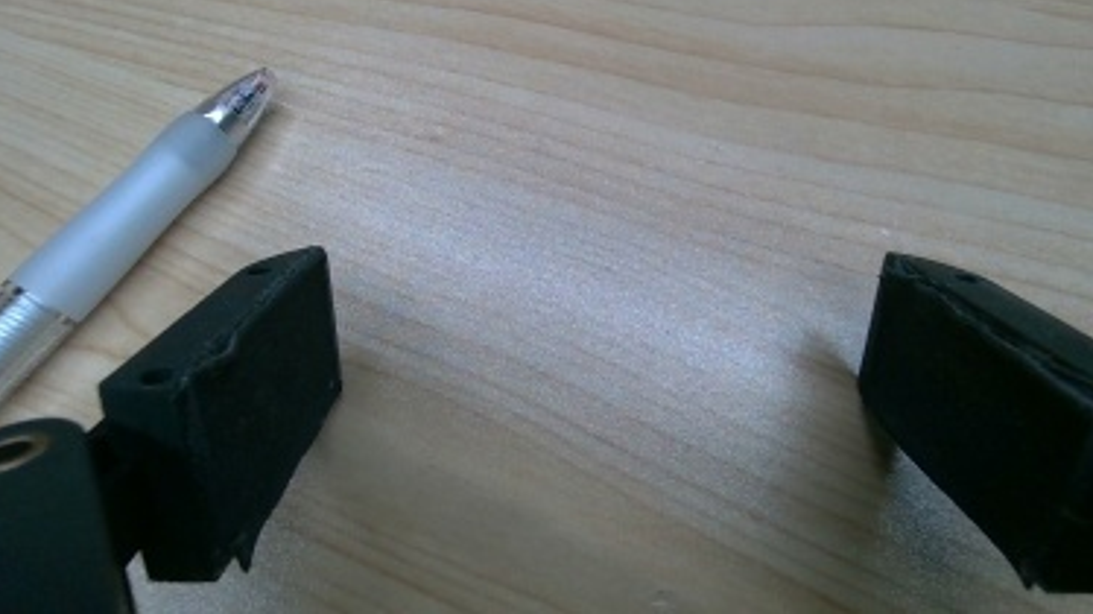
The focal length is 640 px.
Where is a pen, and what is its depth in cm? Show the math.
Pixel: (10, 334)
Edges: (58, 229), (115, 284)
Size in pixels = sqrt((115 - 58)**2 + (284 - 229)**2) = 79 px
Actual size ~ 1.2 cm
Distance = focal length * actual size / size in pixels = 640 * 1.2 / 79 = 9.7 cm
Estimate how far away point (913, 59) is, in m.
0.13
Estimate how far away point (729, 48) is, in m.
0.13
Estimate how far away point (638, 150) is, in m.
0.12
